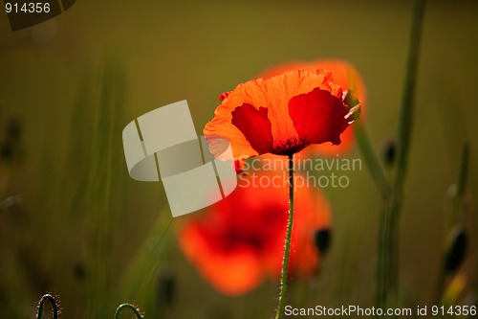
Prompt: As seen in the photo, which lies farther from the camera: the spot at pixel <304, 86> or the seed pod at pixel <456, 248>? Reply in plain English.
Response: Of the spot at pixel <304, 86> and the seed pod at pixel <456, 248>, the one with the larger depth is the seed pod at pixel <456, 248>.

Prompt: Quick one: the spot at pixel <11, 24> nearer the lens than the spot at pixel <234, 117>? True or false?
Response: False

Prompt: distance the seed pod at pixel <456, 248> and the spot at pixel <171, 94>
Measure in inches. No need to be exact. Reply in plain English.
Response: The seed pod at pixel <456, 248> and the spot at pixel <171, 94> sit about 11 in from each other.

